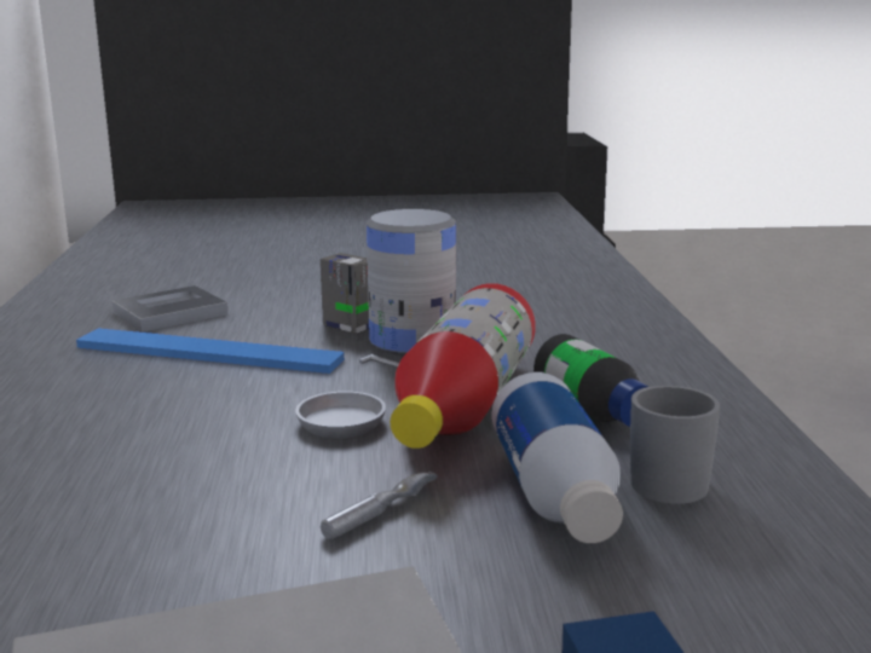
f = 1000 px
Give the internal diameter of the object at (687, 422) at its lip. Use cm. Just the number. 5
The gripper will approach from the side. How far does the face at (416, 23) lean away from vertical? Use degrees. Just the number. 0
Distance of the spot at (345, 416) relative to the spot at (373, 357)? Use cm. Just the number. 12
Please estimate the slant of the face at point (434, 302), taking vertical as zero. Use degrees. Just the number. 0
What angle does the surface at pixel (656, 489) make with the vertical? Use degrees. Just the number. 5
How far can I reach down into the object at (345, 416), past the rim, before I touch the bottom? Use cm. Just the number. 1
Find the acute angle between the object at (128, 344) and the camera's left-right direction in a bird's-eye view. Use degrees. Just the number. 16
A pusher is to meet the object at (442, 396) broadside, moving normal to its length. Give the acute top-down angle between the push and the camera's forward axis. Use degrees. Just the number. 73
